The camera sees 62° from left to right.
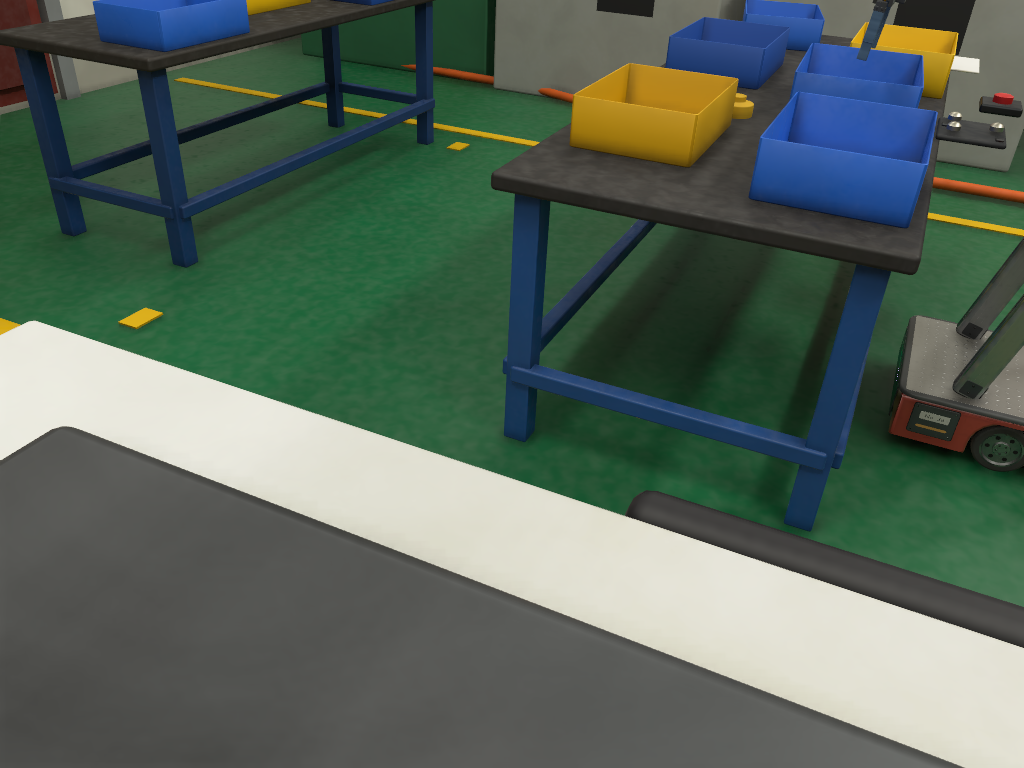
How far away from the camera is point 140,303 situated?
118.77 inches

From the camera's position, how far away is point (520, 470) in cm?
231.0

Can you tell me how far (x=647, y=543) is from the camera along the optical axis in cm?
66.6

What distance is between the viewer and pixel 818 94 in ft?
7.17

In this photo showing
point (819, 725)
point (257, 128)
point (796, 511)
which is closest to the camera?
point (819, 725)

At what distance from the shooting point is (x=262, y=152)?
446.9 cm

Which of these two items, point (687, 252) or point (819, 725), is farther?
point (687, 252)

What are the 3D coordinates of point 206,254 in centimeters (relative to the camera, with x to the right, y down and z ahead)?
(-121.1, -51.3, 338.3)

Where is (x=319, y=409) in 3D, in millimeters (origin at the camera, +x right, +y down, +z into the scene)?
(-567, 75, 2512)

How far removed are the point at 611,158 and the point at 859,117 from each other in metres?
0.65

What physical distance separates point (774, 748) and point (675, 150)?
1790mm

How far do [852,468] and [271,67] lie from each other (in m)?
5.17

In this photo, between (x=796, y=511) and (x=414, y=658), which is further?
(x=796, y=511)

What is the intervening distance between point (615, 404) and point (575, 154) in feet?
2.10

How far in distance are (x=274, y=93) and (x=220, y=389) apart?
16.925 feet

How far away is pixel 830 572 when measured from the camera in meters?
0.65

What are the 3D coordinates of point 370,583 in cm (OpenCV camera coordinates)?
(-9.4, 13.2, 56.4)

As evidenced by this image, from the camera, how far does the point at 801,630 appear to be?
0.60 meters

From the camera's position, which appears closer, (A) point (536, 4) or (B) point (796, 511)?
(B) point (796, 511)

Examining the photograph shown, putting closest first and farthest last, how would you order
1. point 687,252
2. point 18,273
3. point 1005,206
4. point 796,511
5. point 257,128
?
point 796,511 < point 18,273 < point 687,252 < point 1005,206 < point 257,128

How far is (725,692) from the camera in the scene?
19.81 inches

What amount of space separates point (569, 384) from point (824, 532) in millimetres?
743

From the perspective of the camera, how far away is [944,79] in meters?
2.75
